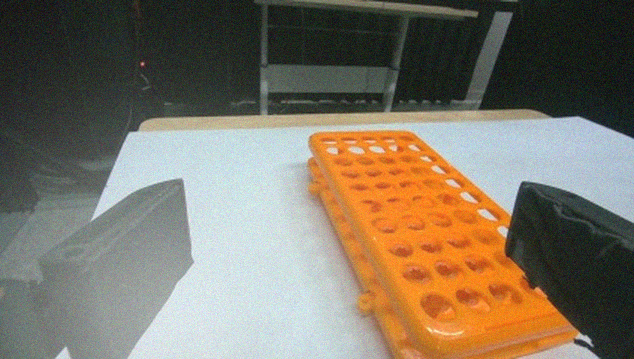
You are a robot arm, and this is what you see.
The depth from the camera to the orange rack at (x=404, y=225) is 235 mm.
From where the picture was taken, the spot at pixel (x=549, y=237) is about 73 mm away.
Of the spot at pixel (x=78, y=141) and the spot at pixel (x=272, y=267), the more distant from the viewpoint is the spot at pixel (x=78, y=141).
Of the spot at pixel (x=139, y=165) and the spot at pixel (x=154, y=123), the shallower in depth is the spot at pixel (x=139, y=165).
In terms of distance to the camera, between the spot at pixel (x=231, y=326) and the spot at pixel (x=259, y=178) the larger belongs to the spot at pixel (x=259, y=178).
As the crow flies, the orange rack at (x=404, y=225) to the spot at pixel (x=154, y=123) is 412 mm.
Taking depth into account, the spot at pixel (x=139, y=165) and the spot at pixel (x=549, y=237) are 367 mm apart.
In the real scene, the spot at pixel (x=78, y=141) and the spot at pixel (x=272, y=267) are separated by 1319 mm, point to point.
